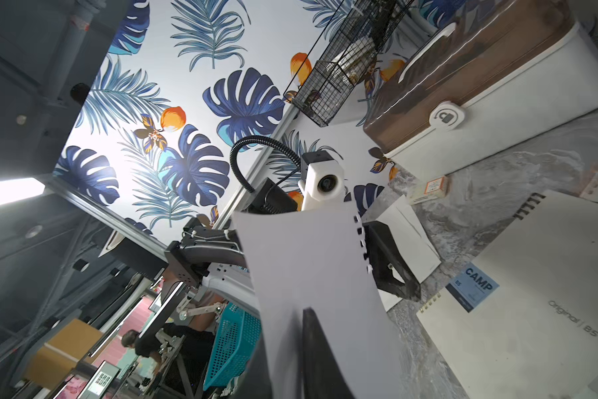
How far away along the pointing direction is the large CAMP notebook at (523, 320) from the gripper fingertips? 0.13 m
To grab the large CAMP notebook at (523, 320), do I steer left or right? right
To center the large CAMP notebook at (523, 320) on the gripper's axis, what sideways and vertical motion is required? right by 0.29 m / down by 0.17 m
